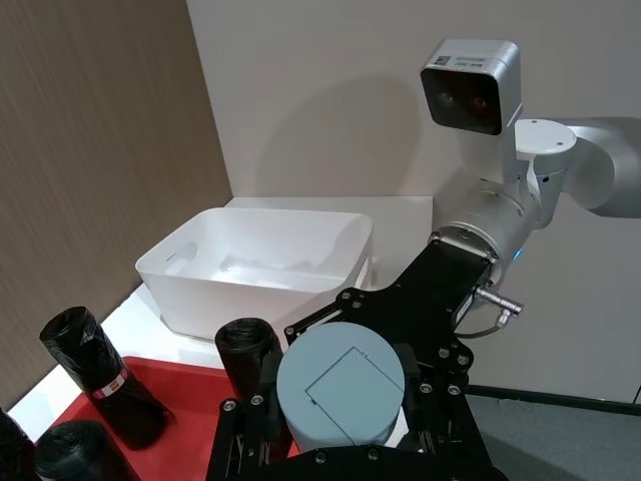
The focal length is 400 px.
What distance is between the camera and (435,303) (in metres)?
0.24

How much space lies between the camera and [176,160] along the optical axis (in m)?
0.79

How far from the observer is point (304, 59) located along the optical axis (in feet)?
2.65

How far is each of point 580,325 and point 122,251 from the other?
3.532 ft

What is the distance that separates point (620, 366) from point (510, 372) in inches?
10.67

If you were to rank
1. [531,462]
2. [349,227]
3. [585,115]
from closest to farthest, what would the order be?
[349,227] < [585,115] < [531,462]

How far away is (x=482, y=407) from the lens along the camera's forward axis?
47.03 inches

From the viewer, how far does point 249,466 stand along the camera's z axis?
0.14 metres

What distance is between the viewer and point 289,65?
2.693 ft

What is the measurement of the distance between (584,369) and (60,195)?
1.27 metres

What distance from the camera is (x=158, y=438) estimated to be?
1.350 feet

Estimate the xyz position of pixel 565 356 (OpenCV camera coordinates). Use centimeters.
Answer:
(65.8, 32.8, 106.1)

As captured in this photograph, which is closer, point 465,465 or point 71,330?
point 465,465

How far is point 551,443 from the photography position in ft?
3.55

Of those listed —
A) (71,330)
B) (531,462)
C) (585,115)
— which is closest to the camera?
(71,330)

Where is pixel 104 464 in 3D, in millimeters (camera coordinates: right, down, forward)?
(-136, 143, 244)

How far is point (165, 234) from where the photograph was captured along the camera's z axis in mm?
760

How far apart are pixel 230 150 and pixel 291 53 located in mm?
268

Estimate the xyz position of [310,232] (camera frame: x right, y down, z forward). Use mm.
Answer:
(-19, -4, 638)

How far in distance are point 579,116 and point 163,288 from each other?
2.626 feet

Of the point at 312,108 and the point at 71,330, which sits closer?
the point at 71,330

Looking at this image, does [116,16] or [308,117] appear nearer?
[116,16]

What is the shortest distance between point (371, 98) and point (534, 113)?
323mm
